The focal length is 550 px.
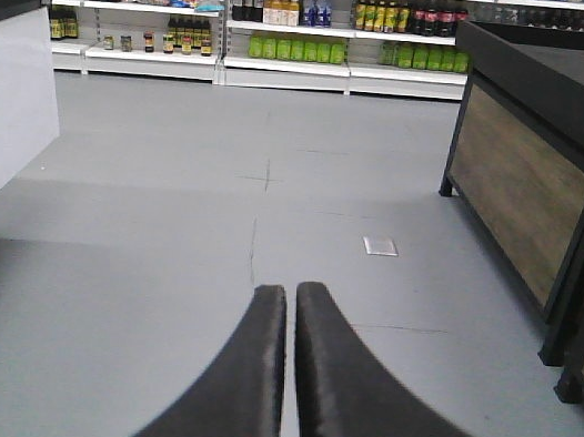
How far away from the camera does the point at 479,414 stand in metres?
1.374

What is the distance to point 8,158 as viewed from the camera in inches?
59.60

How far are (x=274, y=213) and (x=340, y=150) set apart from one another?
2.752ft

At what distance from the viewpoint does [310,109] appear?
353.7 centimetres

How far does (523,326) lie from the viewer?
5.561ft

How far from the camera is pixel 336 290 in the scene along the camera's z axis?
1.792m

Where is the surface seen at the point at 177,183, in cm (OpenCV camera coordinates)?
(-50.1, -15.3, 238.2)

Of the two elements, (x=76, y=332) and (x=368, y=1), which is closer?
(x=76, y=332)

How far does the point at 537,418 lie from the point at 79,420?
107.6cm

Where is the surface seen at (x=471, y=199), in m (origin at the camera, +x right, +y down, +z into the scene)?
(0.699, -0.077, 2.165)

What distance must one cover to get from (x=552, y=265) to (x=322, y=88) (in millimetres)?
2624

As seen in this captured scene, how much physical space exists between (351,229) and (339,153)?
805 mm

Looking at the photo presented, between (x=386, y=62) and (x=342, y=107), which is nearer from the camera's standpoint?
(x=342, y=107)

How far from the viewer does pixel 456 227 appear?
2235 mm

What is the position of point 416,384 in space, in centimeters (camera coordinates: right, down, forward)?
(31.9, 42.4, 144.7)

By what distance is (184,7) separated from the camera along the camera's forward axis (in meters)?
3.743

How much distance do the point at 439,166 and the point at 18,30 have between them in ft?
6.643

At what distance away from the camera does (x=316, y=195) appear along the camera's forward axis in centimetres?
240.2

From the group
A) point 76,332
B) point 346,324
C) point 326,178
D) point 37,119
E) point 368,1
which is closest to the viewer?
point 346,324

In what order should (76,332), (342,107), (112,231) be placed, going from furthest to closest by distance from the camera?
(342,107) > (112,231) > (76,332)

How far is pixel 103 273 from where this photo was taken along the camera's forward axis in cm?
176.1

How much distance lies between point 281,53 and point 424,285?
8.507ft
